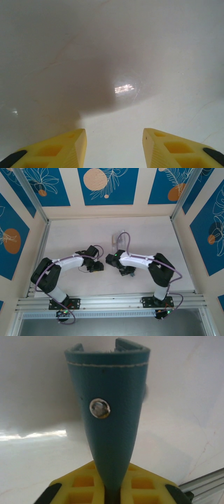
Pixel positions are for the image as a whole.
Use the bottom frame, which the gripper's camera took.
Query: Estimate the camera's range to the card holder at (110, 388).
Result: about 4.4 centimetres
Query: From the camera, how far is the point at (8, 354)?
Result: about 8.9 centimetres
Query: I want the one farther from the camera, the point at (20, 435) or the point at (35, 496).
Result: the point at (35, 496)
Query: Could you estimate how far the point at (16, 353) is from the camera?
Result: about 9.0 centimetres
